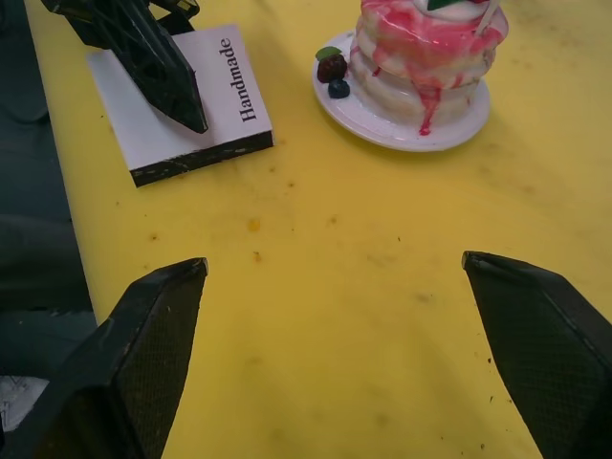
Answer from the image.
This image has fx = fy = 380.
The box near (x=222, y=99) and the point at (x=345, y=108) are 8 cm apart.
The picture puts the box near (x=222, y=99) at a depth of 21 cm.
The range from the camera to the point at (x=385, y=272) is 19 cm.
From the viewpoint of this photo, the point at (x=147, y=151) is 20 cm away.
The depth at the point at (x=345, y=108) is 23 cm.
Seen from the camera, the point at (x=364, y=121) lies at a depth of 23 cm.
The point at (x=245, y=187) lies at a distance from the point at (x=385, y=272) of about 9 cm.
